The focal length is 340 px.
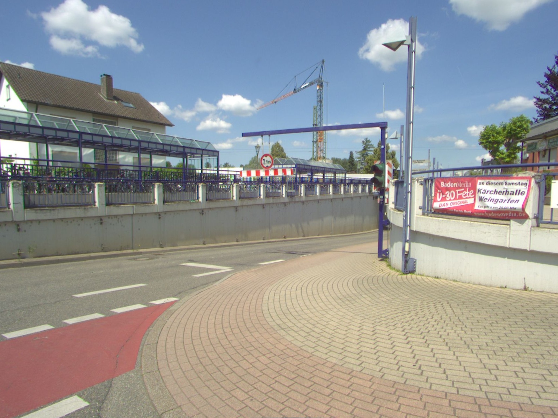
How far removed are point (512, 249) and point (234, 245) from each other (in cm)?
1449

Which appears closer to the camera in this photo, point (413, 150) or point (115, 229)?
point (413, 150)

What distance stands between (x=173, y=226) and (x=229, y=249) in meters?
2.77

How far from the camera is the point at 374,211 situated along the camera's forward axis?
41524mm

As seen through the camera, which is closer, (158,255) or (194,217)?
(158,255)

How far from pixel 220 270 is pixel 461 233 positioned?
653 cm

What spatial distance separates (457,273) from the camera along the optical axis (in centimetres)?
649

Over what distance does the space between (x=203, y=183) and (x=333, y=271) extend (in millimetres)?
9954

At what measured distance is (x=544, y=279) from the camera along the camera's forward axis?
16.8ft

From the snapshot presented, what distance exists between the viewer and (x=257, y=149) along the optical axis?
29739 millimetres

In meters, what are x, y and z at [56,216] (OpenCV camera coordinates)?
(-7.32, 0.25, 11.47)

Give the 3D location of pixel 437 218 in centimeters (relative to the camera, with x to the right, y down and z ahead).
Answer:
(382, 21, 815)

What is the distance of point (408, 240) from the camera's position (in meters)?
7.78

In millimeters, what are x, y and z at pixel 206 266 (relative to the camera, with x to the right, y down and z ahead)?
(-2323, 1764, 10990)

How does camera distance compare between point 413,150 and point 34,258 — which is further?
point 34,258

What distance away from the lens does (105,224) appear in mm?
12969

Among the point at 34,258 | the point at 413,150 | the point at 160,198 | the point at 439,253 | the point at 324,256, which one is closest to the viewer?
the point at 439,253

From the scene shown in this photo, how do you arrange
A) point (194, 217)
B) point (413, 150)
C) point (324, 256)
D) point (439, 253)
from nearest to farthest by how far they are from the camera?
point (439, 253)
point (413, 150)
point (324, 256)
point (194, 217)

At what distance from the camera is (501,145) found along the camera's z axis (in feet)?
79.3

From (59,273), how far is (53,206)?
346 centimetres

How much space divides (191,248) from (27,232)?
6.37 m

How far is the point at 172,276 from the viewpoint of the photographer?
8995 millimetres

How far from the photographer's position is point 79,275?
8.91m
